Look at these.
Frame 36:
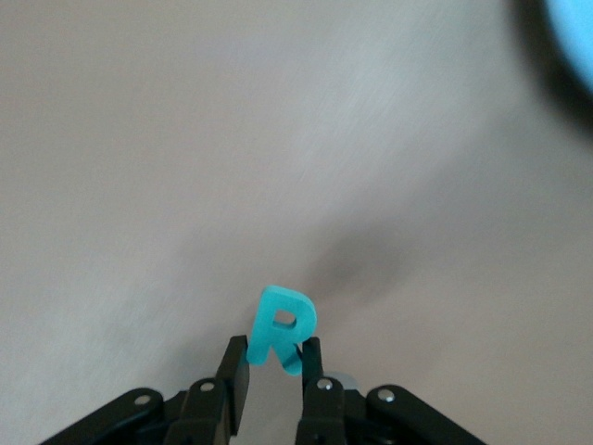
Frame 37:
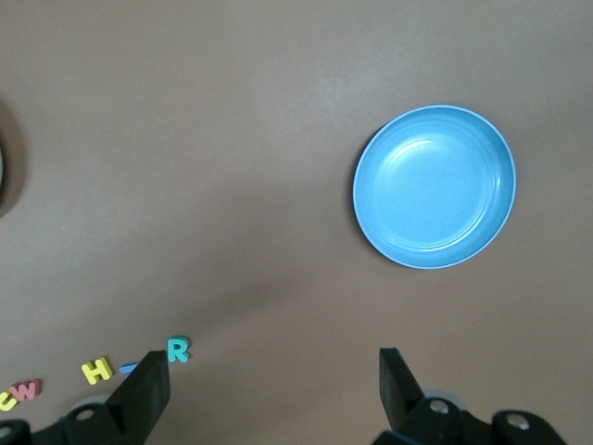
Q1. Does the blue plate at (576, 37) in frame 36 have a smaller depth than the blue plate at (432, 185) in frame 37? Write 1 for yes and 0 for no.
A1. 1

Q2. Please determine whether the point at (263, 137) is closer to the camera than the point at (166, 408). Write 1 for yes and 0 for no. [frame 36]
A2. 0

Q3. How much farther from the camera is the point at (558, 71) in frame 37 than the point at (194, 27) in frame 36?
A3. 228 millimeters

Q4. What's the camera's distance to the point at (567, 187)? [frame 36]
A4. 200 millimeters

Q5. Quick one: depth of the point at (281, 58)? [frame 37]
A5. 422 millimeters

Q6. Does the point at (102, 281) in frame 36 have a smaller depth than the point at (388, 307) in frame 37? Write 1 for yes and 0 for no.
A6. 1

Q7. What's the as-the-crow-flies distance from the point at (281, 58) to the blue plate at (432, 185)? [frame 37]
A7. 242 millimeters

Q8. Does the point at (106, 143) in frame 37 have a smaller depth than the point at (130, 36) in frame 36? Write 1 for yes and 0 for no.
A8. 0

